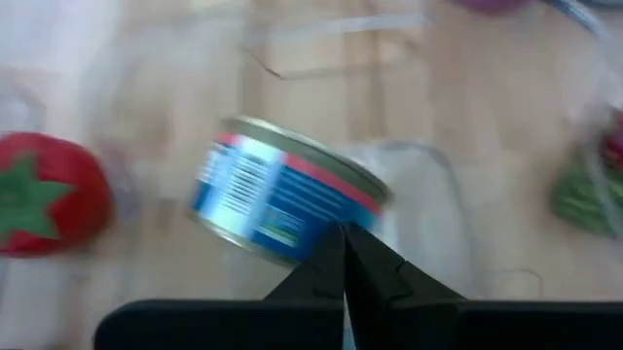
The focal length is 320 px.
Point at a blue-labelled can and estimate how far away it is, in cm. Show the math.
Location: (277, 199)
Edge pixels: (259, 255), (316, 141)
Size in pixels = √((316 − 259)² + (255 − 141)²) = 127 px
True size ≈ 4.5 cm
Depth = focal length × true size ÷ size in pixels = 320 × 4.5 ÷ 127 = 11.3 cm
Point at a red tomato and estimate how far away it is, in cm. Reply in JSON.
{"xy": [43, 194], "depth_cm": 14.5}
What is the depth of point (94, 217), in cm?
16.8
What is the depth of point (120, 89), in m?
0.222
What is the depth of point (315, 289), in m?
0.061
